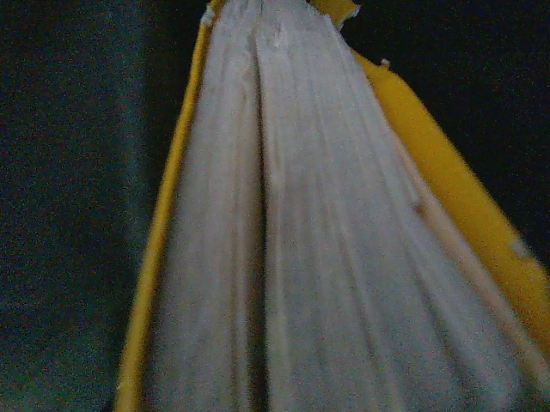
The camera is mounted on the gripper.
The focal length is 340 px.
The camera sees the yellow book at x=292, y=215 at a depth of 91 millimeters.
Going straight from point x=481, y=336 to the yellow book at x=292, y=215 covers 54 millimeters.
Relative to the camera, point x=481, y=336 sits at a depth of 78 millimeters.
